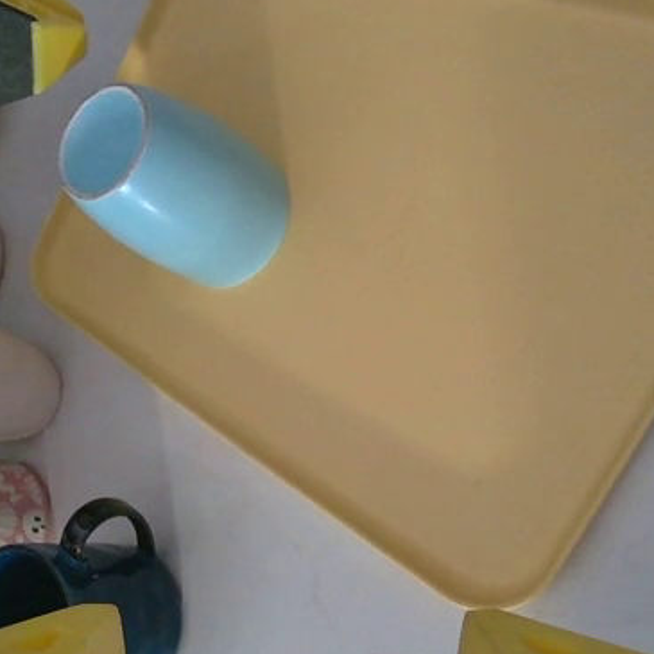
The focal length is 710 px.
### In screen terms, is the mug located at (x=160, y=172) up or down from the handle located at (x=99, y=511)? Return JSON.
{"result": "up"}

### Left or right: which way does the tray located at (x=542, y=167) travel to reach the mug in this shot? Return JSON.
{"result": "left"}

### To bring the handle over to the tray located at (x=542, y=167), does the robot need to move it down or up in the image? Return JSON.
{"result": "up"}

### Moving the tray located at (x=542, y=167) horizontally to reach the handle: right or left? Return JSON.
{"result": "left"}

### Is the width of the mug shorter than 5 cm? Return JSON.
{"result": false}

